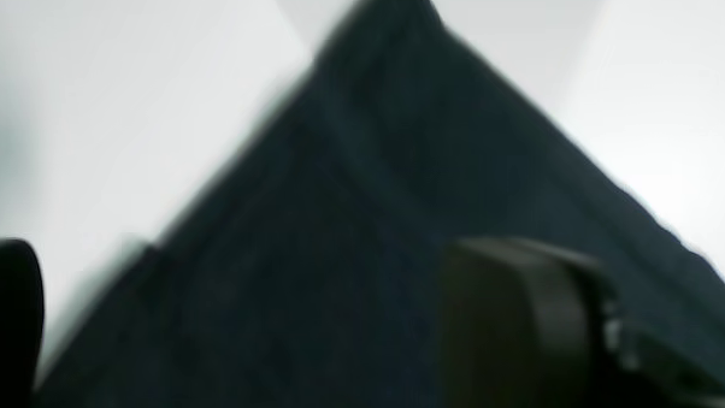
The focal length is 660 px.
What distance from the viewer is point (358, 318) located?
0.249 m

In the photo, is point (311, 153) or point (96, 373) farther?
point (311, 153)

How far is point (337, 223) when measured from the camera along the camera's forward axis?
0.268m

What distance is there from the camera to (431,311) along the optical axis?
27.0 cm

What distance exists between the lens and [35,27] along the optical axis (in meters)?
0.240

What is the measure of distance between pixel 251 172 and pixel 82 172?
6.6 centimetres

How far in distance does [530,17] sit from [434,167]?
159 millimetres

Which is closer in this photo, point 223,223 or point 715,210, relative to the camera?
point 223,223

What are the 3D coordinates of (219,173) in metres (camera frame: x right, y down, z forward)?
(-0.055, -0.012, 0.249)

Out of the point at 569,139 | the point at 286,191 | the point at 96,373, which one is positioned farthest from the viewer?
the point at 569,139

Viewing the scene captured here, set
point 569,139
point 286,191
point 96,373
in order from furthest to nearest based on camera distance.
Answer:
1. point 569,139
2. point 286,191
3. point 96,373

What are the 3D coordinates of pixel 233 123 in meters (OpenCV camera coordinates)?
(-0.053, -0.032, 0.265)

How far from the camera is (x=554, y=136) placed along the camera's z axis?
0.375 meters

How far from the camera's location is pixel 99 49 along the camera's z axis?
0.250m

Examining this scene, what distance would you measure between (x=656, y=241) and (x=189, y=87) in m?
0.255

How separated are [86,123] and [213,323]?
0.285ft

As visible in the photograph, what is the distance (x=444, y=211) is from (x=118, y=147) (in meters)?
0.145

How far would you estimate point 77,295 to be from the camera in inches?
7.68

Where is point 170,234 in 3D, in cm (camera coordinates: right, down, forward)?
(-6.8, 1.0, 22.4)

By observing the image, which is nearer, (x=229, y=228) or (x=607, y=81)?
(x=229, y=228)

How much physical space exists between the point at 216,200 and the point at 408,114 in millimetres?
118

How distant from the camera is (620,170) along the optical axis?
0.390m

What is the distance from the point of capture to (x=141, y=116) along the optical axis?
244mm
